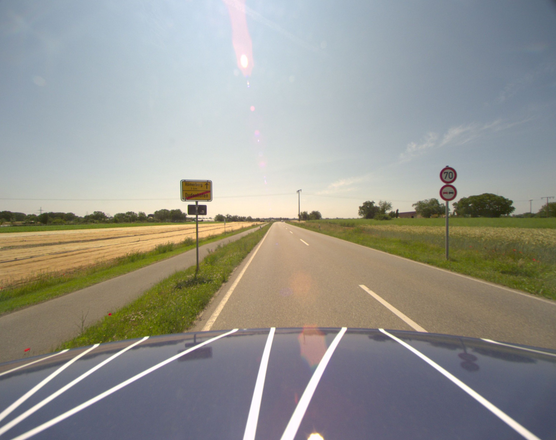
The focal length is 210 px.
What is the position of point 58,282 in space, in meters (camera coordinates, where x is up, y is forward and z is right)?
(-2.08, 6.80, -7.29)

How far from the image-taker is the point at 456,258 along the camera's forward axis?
8030 millimetres

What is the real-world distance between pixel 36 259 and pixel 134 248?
656 centimetres

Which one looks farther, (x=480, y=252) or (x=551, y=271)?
(x=480, y=252)

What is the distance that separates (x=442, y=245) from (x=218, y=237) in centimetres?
2104

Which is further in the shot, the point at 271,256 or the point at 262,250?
the point at 262,250

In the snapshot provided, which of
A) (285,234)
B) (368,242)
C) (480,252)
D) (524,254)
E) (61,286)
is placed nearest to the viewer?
(61,286)

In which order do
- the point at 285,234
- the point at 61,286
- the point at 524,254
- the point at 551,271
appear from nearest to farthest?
the point at 551,271, the point at 61,286, the point at 524,254, the point at 285,234

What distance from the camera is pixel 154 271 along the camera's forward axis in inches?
354

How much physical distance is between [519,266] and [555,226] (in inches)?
798

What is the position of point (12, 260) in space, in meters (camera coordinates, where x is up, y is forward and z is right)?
(-2.95, 14.81, -19.24)

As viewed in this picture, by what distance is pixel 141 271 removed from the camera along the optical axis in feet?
29.2

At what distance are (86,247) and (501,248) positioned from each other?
104 ft

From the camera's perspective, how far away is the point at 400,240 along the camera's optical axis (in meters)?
13.0

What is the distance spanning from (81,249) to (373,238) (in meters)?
26.8

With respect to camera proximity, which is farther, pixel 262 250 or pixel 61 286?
pixel 262 250

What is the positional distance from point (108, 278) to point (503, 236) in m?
16.2

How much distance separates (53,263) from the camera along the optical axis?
13163mm

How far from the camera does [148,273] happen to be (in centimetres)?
855

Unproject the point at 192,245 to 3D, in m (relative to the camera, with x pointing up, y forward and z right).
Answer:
(-2.17, 17.57, -7.19)

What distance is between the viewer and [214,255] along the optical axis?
1025 cm

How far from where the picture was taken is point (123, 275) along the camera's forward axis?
8.15 m

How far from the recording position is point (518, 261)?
7.30 meters
